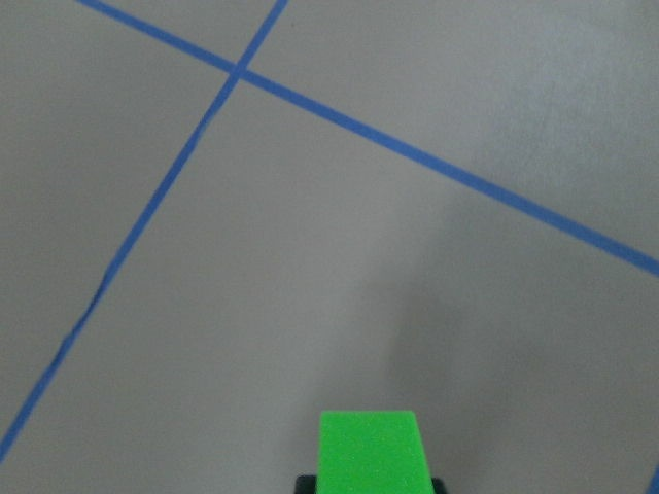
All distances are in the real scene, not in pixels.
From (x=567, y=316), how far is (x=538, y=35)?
20.0cm

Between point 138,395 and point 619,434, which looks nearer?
point 619,434

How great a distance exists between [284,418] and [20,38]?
391 mm

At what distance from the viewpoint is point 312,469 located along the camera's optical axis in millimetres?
310

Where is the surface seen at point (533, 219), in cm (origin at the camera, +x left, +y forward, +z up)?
(-13.7, 31.9, 1.7)

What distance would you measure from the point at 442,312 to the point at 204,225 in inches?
7.17

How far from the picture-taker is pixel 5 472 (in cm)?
34.0

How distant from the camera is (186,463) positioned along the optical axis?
32.4 centimetres

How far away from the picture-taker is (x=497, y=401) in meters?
0.30

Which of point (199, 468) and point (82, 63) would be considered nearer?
point (199, 468)

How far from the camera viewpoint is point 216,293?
34.2 cm

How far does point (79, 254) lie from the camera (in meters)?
0.36

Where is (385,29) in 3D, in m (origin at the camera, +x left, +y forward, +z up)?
(-0.042, 0.360, 0.164)

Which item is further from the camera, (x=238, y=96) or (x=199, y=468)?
(x=238, y=96)

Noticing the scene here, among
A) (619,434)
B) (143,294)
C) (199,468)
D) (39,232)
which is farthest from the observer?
(39,232)

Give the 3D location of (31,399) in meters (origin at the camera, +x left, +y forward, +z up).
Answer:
(0.219, 0.347, -0.113)

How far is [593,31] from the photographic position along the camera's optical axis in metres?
0.34

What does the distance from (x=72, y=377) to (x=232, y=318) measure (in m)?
0.13

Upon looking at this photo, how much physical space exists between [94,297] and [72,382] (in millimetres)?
62

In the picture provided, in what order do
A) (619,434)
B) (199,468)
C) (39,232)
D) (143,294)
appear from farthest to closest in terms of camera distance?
(39,232) → (143,294) → (199,468) → (619,434)

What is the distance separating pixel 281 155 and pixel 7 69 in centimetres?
26.0

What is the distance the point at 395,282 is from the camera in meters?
0.33

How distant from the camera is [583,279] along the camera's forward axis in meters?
0.31
